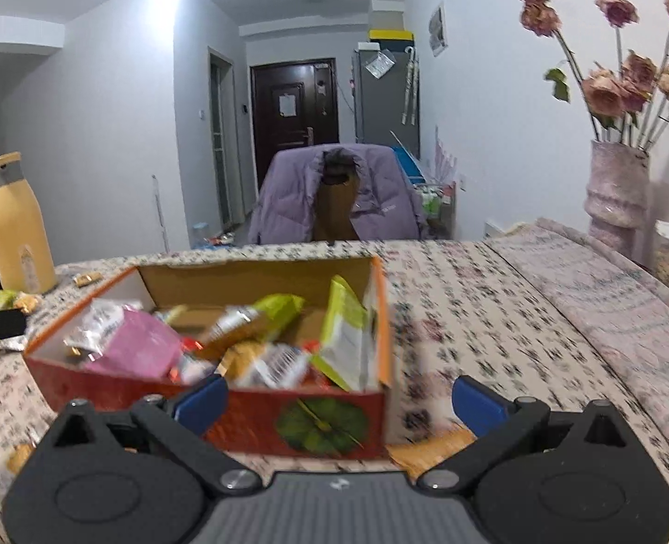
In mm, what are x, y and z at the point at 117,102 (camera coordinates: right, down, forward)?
(-1831, -1468, 2241)

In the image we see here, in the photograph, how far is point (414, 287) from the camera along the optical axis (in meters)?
0.47

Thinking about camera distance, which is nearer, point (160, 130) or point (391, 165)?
point (391, 165)

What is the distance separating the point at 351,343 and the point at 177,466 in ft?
0.80

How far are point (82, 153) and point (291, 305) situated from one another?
320.1 cm

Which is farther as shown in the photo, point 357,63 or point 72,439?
point 357,63

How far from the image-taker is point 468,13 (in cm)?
125.9

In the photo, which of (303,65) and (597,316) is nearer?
(597,316)

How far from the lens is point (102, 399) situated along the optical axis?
20.9 centimetres

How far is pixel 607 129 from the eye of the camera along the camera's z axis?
1.347 ft

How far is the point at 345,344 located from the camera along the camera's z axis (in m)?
0.28

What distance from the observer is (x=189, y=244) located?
2734 millimetres

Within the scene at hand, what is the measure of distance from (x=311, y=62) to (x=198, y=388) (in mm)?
4871

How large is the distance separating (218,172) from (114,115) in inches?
54.56

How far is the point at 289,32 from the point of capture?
376.6 cm

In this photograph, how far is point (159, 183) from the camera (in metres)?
2.53

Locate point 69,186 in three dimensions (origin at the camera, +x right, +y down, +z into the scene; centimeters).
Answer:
(-248.5, -86.0, 247.8)
